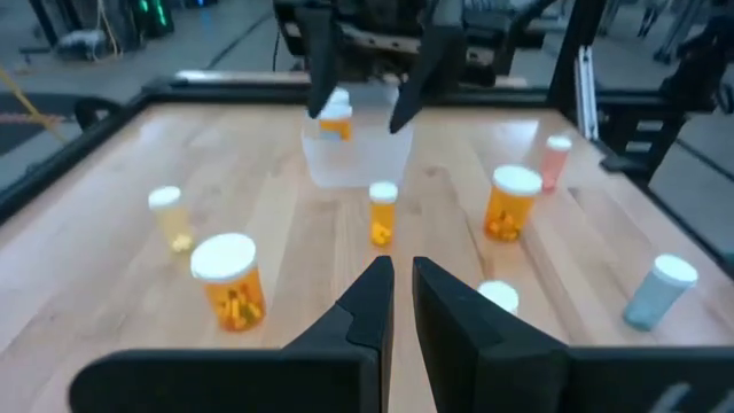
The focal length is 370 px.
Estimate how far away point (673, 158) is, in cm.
205.4
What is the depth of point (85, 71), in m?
3.248
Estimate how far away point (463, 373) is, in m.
0.065
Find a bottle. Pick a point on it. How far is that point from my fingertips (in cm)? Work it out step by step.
Where the fingertips would meet: at (404, 275), depth ~ 11.0 cm
Bottle: at (164, 199), depth ~ 32.2 cm
Forward = object depth - fingertip depth = 32.2 - 11.0 = 21.2 cm
Right of the fingertips ~ -18.9 cm
Down from the fingertips ~ -2.9 cm
Straight-line distance = sqrt(forward**2 + right**2 + down**2) = sqrt(21.2**2 + (-18.9)**2 + (-2.9)**2) = 28.5 cm
